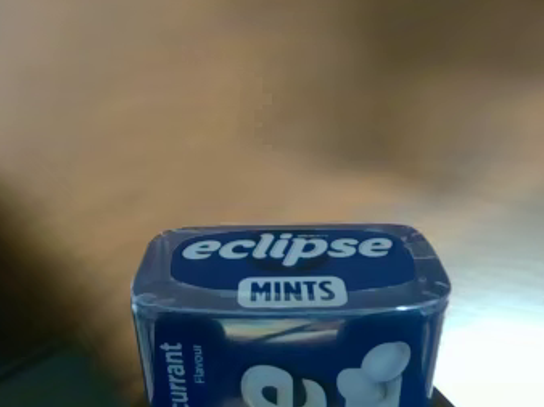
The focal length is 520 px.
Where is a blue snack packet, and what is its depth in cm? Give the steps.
Location: (290, 312)
Opposite edges: (145, 374), (432, 374)
Span in pixels = 432 - 145 = 287 px
Physical span ≈ 3.8 cm
Distance from the camera = focal length × physical span / span in pixels = 520 × 3.8 / 287 = 6.9 cm
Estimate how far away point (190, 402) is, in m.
0.071
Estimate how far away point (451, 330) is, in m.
0.177
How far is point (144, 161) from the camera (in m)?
0.218
